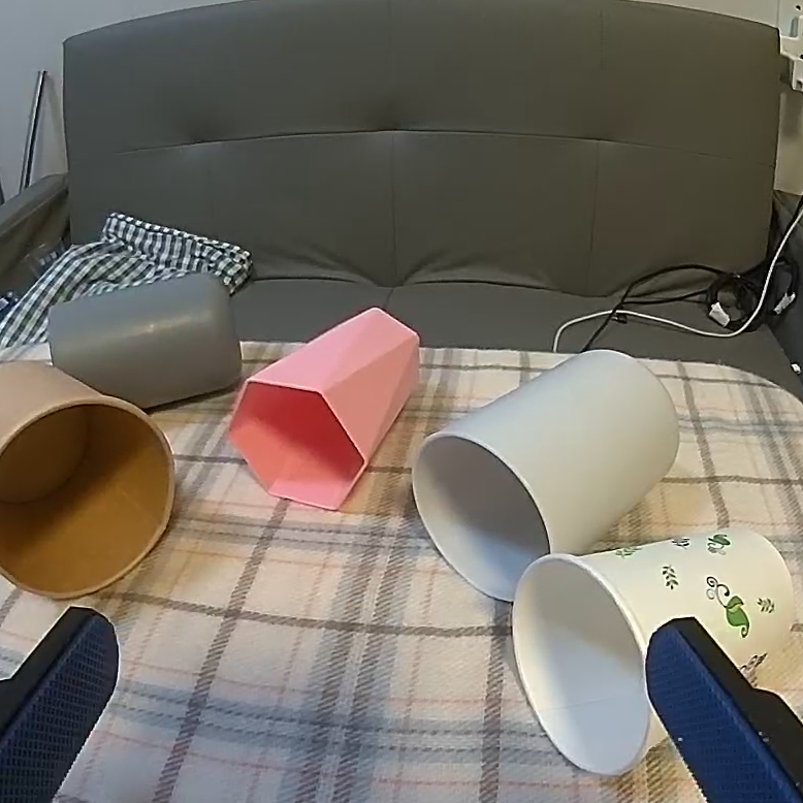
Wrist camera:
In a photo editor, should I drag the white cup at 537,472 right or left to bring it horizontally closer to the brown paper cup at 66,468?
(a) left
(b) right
a
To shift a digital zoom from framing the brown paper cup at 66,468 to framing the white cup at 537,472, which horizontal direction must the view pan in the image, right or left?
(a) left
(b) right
b
